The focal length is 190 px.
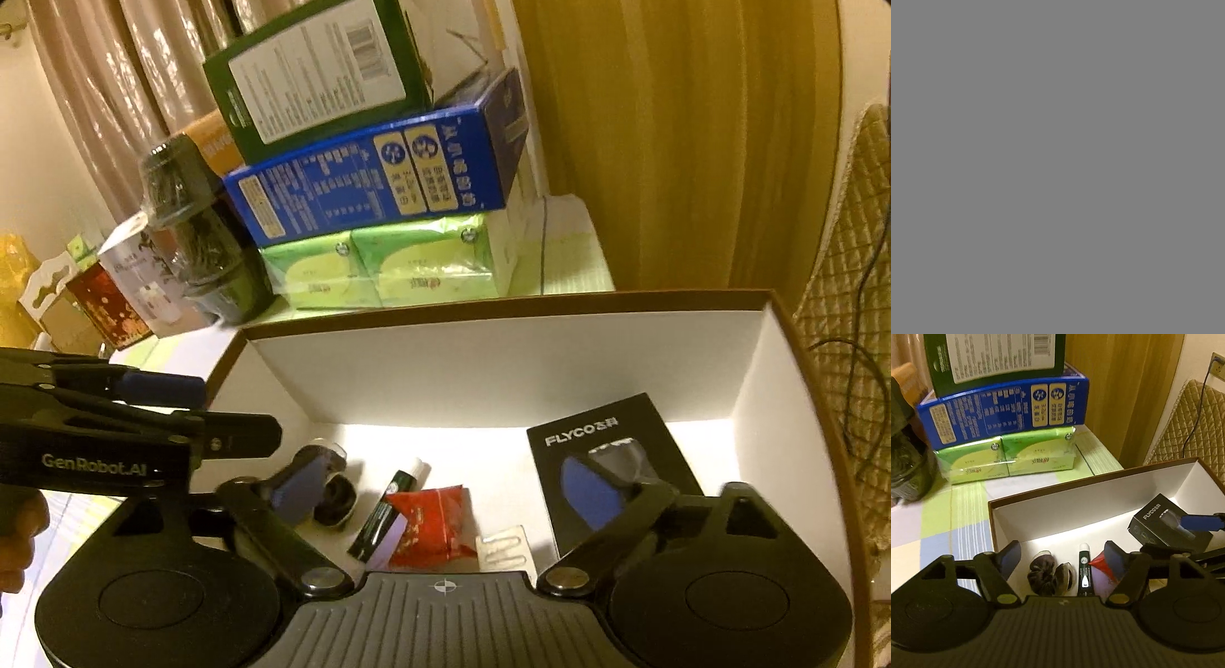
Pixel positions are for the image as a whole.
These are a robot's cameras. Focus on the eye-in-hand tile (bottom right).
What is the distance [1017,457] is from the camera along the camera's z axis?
33.5 cm

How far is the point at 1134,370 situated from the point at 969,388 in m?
0.532

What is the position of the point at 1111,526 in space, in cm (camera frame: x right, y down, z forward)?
(9.0, 4.3, 31.3)

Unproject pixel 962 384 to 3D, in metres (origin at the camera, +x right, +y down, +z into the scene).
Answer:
(-0.140, -0.169, 0.217)

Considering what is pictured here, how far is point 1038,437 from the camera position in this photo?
12.42 inches

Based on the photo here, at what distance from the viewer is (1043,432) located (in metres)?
0.315

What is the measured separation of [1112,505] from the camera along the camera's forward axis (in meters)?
0.286

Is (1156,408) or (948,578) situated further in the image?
(1156,408)

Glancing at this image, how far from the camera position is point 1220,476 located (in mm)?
474

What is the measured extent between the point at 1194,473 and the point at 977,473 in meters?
0.408

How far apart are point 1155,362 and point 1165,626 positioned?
29.40 inches

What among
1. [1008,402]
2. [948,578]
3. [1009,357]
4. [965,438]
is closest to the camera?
[948,578]

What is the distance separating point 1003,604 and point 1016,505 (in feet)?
0.529

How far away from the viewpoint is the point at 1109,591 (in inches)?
9.12

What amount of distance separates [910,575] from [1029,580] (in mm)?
220

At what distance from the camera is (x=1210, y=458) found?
1.632ft

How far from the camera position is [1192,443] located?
0.551 meters

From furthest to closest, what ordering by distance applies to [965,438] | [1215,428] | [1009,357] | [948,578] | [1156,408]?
[1156,408] > [1215,428] > [965,438] > [1009,357] > [948,578]

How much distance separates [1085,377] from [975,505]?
29.5cm

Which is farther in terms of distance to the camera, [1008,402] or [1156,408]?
[1156,408]

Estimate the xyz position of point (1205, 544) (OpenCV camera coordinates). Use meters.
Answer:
(0.223, 0.067, 0.221)

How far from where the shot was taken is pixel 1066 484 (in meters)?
0.218

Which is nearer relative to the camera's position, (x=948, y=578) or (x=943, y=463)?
(x=948, y=578)
